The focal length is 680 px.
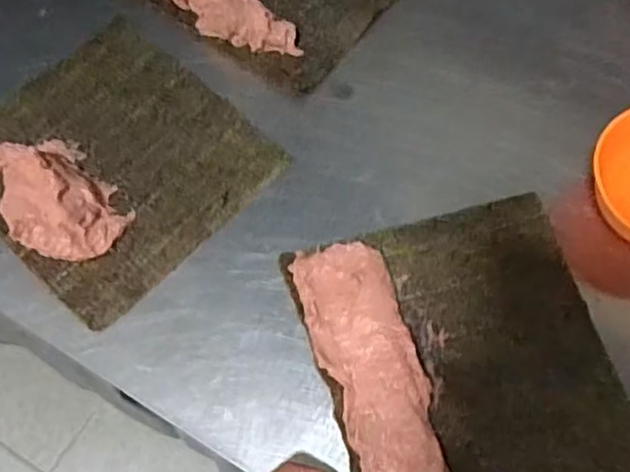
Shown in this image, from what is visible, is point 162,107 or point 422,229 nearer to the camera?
point 422,229

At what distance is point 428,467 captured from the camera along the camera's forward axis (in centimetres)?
39.3

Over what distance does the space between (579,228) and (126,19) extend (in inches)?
15.21

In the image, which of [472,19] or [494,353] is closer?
[494,353]

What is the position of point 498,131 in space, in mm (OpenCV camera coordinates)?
(136, -77, 509)

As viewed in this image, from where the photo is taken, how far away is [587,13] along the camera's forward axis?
0.548 metres

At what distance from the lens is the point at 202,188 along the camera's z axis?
493mm

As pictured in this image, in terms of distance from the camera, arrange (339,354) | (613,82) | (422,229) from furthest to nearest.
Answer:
1. (613,82)
2. (422,229)
3. (339,354)

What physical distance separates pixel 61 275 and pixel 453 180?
11.16 inches

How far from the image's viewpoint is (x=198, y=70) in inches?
21.22

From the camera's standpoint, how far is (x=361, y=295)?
441 millimetres

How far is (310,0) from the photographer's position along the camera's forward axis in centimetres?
55.5

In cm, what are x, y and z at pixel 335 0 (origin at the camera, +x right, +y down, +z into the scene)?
(1.6, -18.8, 55.4)

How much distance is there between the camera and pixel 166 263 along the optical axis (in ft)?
1.541

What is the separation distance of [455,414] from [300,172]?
199 mm

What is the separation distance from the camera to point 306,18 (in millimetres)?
547

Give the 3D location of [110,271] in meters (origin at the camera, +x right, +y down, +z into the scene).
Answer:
(-0.140, 0.025, 0.467)

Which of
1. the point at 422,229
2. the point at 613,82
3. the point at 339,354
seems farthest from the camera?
the point at 613,82

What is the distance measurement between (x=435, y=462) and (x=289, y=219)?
0.189 metres

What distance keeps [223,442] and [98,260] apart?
15.3cm

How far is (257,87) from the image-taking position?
52.8 cm

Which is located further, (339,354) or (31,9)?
(31,9)

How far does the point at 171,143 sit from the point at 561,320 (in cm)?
30.2
